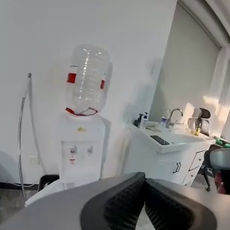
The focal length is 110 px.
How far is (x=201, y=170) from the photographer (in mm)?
1340

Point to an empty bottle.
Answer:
(88, 79)

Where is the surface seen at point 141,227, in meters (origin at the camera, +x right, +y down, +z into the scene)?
(0.168, 1.002, 0.707)

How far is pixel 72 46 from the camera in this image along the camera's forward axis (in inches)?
31.67

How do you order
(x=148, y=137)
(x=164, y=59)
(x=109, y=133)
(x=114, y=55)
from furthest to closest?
(x=164, y=59)
(x=109, y=133)
(x=114, y=55)
(x=148, y=137)

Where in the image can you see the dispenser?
(83, 153)

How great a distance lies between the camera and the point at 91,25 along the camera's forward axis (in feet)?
2.609

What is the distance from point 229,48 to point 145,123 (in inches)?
101.22

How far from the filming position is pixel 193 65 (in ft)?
4.640

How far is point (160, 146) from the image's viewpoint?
26.83 inches

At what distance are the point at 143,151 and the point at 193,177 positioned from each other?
3.130ft

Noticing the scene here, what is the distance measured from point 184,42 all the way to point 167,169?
5.436 ft

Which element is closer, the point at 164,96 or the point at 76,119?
the point at 76,119

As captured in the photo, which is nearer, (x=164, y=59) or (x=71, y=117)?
(x=71, y=117)

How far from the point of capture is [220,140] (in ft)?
4.720

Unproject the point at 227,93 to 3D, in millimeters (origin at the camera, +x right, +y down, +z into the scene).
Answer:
(2913, -670, 2027)

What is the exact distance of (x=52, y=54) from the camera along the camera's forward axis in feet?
2.552

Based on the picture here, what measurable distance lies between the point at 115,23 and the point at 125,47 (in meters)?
0.225

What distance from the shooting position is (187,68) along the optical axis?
139.1 centimetres
